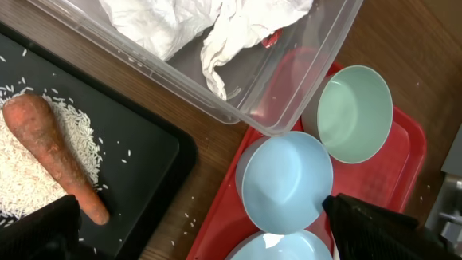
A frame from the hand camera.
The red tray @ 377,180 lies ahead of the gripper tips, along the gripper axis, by 9.5 inches.
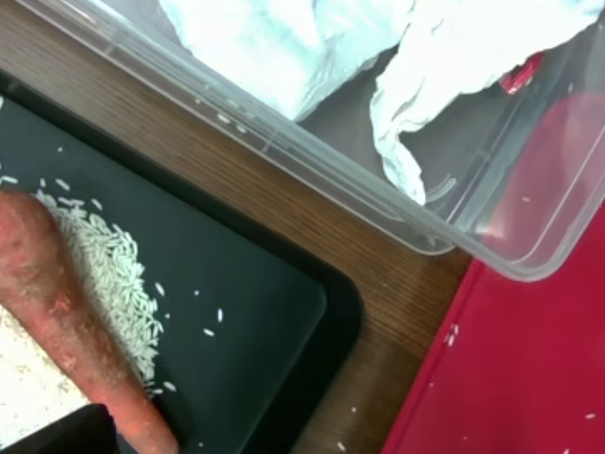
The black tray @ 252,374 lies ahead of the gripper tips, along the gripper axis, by 6.2 inches.
